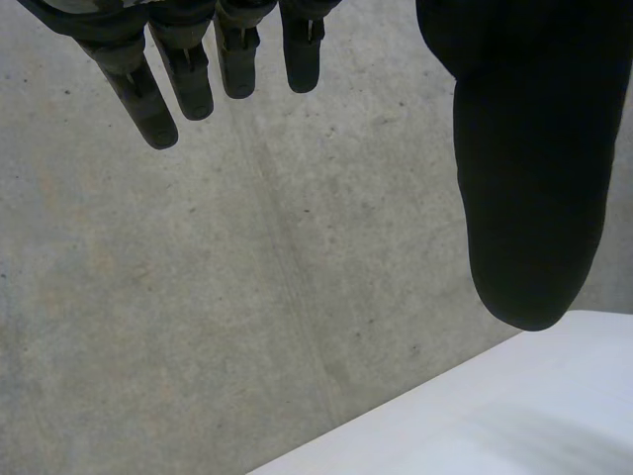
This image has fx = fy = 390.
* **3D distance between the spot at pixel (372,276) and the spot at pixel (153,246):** 43.0 cm
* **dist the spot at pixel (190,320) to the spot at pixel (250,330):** 11.1 cm
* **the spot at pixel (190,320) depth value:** 69.8 cm
